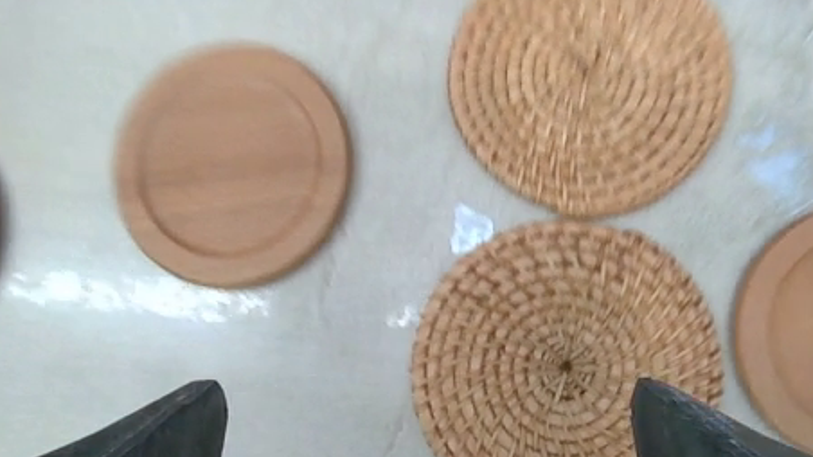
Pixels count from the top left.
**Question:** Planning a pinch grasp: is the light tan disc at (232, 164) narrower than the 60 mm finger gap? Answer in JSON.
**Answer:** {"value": false}

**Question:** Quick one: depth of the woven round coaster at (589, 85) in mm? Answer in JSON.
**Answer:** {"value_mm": 251}

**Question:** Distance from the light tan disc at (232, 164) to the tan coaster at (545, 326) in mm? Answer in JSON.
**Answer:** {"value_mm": 129}

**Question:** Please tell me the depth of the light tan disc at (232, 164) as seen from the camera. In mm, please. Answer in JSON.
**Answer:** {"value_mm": 261}

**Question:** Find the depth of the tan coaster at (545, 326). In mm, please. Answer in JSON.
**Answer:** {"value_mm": 249}

